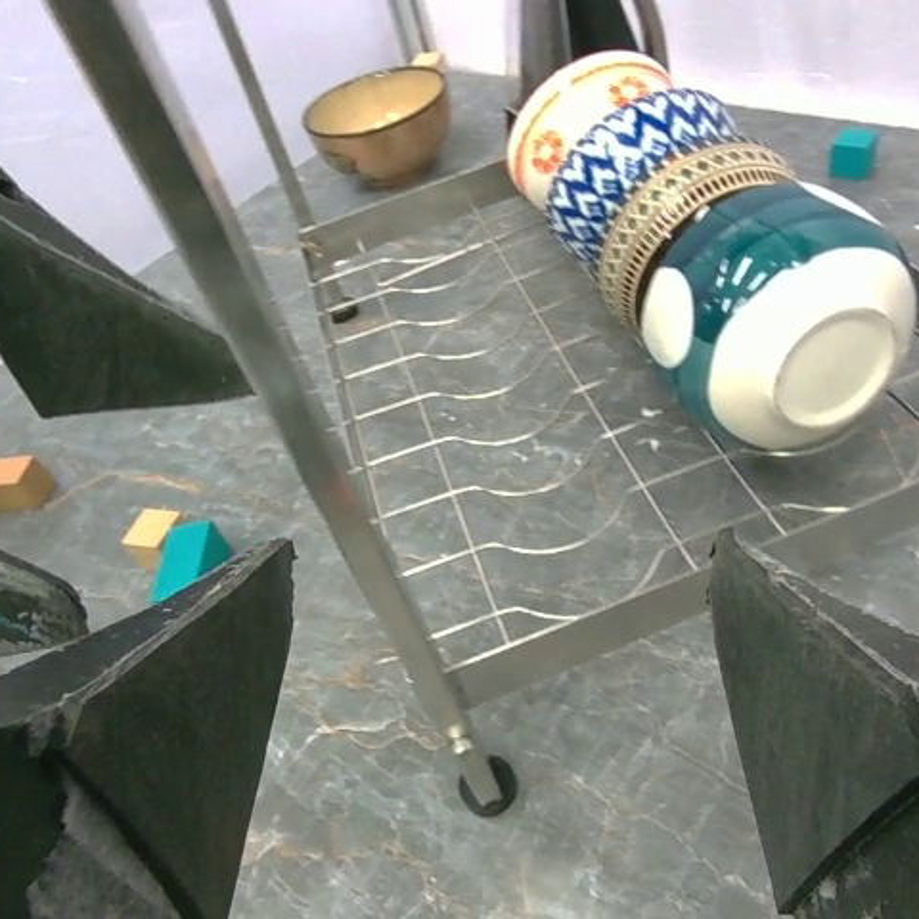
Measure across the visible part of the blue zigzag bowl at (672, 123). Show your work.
Actual span ≈ 10.4 cm
Edge pixels: (556, 235), (707, 94)
Span in the image = √((707 - 556)² + (235 - 94)²) = 207 px
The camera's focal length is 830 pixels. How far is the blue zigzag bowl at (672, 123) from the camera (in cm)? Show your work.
Distance from the camera = focal length · actual span / span in the image = 830 · 10.4 / 207 = 41.7 cm
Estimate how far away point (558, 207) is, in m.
0.448
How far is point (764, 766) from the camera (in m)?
0.116
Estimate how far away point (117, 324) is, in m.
0.220
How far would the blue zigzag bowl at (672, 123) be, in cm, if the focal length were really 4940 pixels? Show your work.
Distance from the camera = focal length · actual span / span in the image = 4940 · 10.4 / 207 = 248.2 cm
